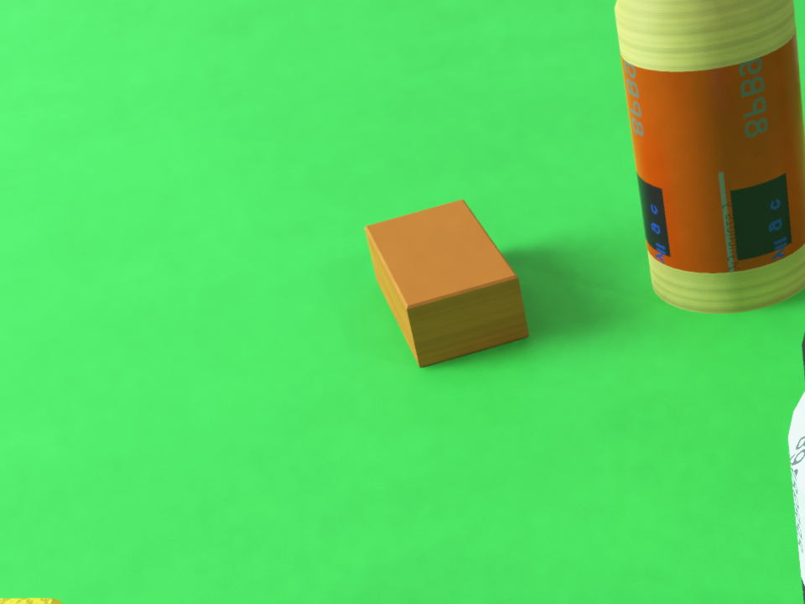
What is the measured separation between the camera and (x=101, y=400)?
515mm

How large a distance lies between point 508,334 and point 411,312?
0.114 feet

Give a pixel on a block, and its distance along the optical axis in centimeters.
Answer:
(446,283), 48.9 centimeters

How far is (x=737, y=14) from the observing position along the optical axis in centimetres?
43.7

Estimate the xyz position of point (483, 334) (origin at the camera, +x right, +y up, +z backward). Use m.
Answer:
(0.026, -0.011, -0.490)

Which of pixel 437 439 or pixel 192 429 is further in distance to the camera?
pixel 192 429

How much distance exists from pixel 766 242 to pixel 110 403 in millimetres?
225

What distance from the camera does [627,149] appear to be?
614 millimetres

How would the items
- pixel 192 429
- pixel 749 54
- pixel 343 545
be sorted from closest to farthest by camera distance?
1. pixel 343 545
2. pixel 749 54
3. pixel 192 429

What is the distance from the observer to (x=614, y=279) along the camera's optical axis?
0.518 m

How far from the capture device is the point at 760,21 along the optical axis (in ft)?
1.443

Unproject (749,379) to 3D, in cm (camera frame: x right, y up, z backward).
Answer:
(10.4, -2.3, -44.7)

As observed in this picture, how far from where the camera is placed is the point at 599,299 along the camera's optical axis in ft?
1.667

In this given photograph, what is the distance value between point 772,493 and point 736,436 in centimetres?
2.9

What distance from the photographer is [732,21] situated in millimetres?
437

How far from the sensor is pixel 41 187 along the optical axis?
2.336 feet

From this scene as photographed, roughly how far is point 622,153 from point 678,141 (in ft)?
0.501

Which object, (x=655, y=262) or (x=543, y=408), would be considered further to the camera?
(x=655, y=262)
